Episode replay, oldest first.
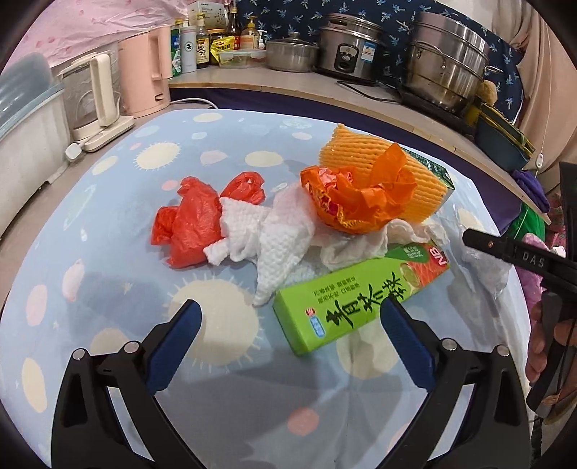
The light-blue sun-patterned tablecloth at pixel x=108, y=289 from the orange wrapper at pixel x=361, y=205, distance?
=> 18.9 cm or so.
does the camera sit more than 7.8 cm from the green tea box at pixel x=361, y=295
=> yes
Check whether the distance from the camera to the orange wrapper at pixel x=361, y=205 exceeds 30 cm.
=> no
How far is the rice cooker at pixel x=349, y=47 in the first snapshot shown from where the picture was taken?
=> Maybe 50.6 cm.
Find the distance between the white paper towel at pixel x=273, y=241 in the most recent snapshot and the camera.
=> I'd say 13.7 cm.
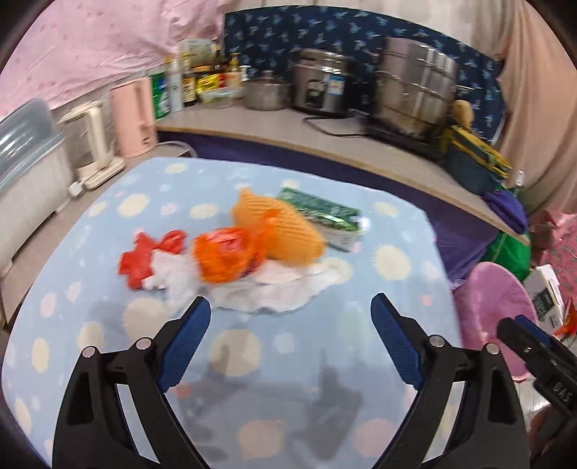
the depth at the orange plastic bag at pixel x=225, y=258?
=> Approximately 18.1 cm.
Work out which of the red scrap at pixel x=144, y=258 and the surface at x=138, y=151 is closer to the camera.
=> That's the red scrap at pixel x=144, y=258.
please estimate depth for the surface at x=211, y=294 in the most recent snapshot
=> Roughly 22.7 cm.
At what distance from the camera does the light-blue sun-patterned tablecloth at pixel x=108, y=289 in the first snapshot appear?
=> It's about 12.8 cm away.
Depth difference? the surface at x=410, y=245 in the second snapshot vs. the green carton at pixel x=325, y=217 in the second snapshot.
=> My estimate is 4.7 cm.
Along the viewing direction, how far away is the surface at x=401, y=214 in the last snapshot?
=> That's 39.5 cm.
